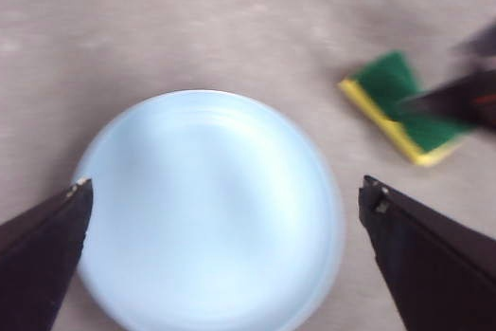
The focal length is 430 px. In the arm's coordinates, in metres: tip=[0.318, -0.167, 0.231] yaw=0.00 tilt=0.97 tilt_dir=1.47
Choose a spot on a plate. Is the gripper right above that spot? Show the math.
Plate: pixel (216, 229)
Where the gripper would land: (185, 310)
Error right in the image ≈ 0.021 m
Error up in the image ≈ 0.058 m
Image right, in the arm's axes = (cos(yaw), sin(yaw)) = (cos(0.00), sin(0.00)) = (1.000, 0.000)
Image up, in the arm's axes = (-sin(yaw), cos(yaw)) = (0.000, 1.000)
Move = error right * image right + error up * image up = 0.021 * (1.000, 0.000) + 0.058 * (0.000, 1.000) = (0.021, 0.058) m
Goal = tip + move = (0.318, -0.167) + (0.021, 0.058) = (0.339, -0.109) m
Distance to move = sqrt(0.021^2 + 0.058^2) = 0.062 m
Lined up (within 0.02 m)? 0.062 >= 0.02, so no
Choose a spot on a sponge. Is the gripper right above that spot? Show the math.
Sponge: pixel (378, 87)
Where the gripper would land: (185, 310)
Error right in the image ≈ 0.170 m
Error up in the image ≈ 0.192 m
Image right, in the arm's axes = (cos(yaw), sin(yaw)) = (cos(0.00), sin(0.00)) = (1.000, 0.000)
Image up, in the arm's axes = (-sin(yaw), cos(yaw)) = (0.000, 1.000)
Move = error right * image right + error up * image up = 0.170 * (1.000, 0.000) + 0.192 * (0.000, 1.000) = (0.170, 0.192) m
Goal = tip + move = (0.318, -0.167) + (0.170, 0.192) = (0.488, 0.025) m
Distance to move = sqrt(0.170^2 + 0.192^2) = 0.256 m
Lined up (within 0.02 m)? 0.256 >= 0.02, so no
